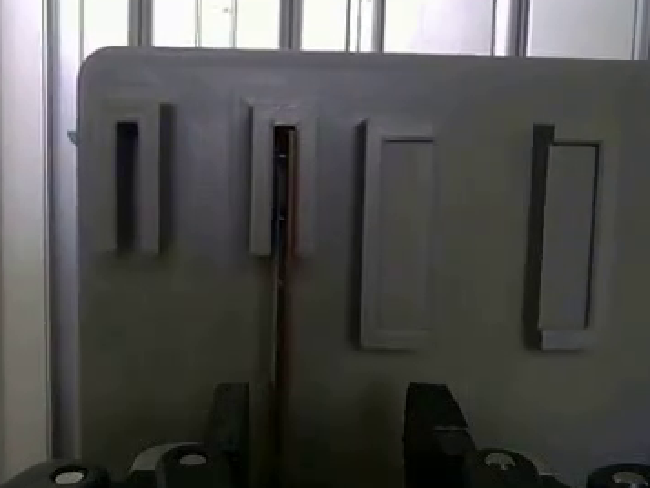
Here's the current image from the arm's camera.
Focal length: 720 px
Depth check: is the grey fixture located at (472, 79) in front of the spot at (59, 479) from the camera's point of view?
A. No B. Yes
A
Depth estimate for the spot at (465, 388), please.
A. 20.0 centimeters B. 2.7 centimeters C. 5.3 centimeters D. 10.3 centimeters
A
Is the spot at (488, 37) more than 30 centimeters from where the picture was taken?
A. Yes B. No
B
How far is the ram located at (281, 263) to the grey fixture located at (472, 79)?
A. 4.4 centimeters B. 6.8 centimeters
B
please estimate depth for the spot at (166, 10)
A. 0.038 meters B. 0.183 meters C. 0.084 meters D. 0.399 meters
B
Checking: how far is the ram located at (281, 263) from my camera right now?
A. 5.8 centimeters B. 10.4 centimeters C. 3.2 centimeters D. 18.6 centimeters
D
